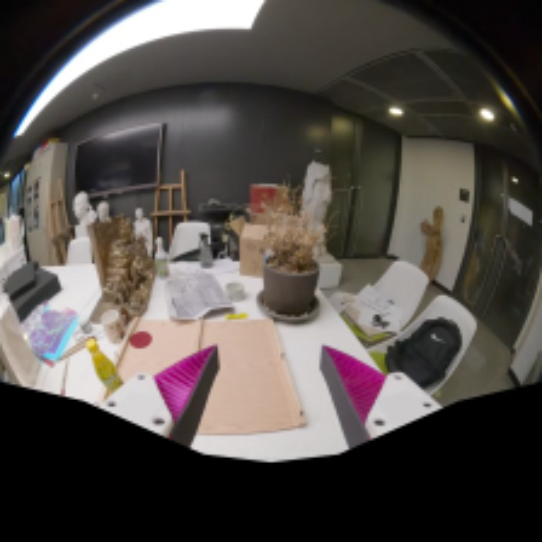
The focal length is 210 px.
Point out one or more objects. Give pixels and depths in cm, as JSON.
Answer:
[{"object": "white table", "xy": [310, 339], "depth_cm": 73.3}, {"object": "tan rectangular board", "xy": [250, 376], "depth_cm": 56.6}]

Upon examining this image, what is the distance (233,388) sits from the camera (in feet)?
1.702

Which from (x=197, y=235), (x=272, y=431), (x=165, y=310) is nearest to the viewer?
(x=272, y=431)

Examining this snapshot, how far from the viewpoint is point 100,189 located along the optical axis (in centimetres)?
194.6

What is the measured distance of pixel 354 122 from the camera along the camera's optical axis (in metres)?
2.728

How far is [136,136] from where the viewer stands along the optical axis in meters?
1.846

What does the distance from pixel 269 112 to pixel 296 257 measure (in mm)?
2542

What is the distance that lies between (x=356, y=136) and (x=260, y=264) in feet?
10.497

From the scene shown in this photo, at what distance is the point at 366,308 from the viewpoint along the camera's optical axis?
139.7 centimetres

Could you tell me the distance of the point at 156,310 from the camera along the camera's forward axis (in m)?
0.804

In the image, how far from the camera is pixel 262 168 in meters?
2.552

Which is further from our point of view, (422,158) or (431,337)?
(422,158)

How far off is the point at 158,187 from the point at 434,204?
4362 millimetres

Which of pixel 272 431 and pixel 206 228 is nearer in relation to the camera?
pixel 272 431

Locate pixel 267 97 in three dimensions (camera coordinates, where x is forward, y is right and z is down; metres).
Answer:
(2.153, -0.055, -2.345)

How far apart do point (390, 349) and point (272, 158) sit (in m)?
2.550

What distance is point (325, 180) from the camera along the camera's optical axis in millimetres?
2344

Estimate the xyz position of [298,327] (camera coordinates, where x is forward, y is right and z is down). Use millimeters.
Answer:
(798, 106, 223)
